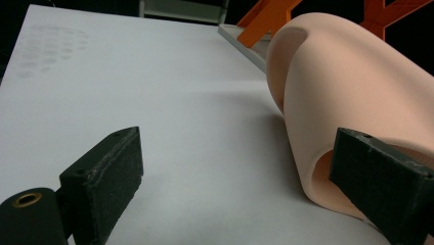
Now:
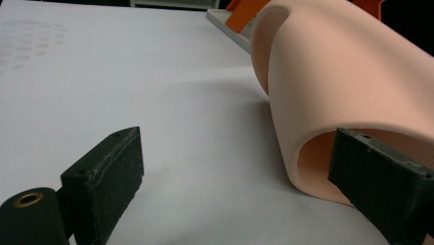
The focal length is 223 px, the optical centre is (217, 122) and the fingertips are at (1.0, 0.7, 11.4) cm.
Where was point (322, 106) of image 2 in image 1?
[340, 122]
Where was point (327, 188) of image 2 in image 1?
[339, 200]
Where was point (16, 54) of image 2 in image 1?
[43, 57]
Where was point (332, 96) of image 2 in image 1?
[349, 113]
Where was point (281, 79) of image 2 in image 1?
[299, 94]
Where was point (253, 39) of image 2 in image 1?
[269, 56]
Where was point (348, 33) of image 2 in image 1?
[363, 55]
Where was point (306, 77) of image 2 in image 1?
[324, 94]
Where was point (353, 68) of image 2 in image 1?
[368, 88]
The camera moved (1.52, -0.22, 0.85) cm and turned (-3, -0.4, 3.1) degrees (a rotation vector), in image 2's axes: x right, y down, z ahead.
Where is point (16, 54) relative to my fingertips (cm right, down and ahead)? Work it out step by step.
Same point in image 1: (43, 57)
Lens distortion: small
Without the rotation = (43, 57) rotated by (3, 0.4, -3.1) degrees = (39, 54)
Shift in x = 39 - 16 = 23 px
Pixels from centre = 39 - 217 = -178 px
Depth = (focal length × move right - pixels from centre × move ahead) / shift = (223 × 1.52 - (-178) × 0.85) / 23 = (338.96 - (-151.3)) / 23 = 490.26 / 23 = 21.3 cm
Right of the camera = (x - centre x) × depth / focal length = (16 - 217) × 21.3 / 223 = -19.2 cm
Down from the camera = (y - centre y) × depth / focal length = (54 - 122) × 21.3 / 223 = -6.5 cm
Offset = (right, down, depth) - fingertips = (-19.2, -6.5, 21.3) - (1.0, 0.7, 11.4) = (-20.2, -7.2, 9.9) cm
Between the fingers? no
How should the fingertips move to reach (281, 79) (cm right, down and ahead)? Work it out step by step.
Same point in image 1: (299, 94)
Lens distortion: small
Without the rotation = (299, 94) rotated by (3, 0.4, -3.1) degrees = (300, 77)
Shift in x = 300 - 281 = 19 px
Pixels from centre = 300 - 217 = 83 px
Depth = (focal length × move right - pixels from centre × move ahead) / shift = (223 × 1.52 - 83 × 0.85) / 19 = (338.96 - 70.55) / 19 = 268.41 / 19 = 14.1 cm
Right of the camera = (x - centre x) × depth / focal length = (281 - 217) × 14.1 / 223 = 4.0 cm
Down from the camera = (y - centre y) × depth / focal length = (79 - 122) × 14.1 / 223 = -2.7 cm
Offset = (right, down, depth) - fingertips = (4.0, -2.7, 14.1) - (1.0, 0.7, 11.4) = (3.0, -3.4, 2.7) cm
Between the fingers? no
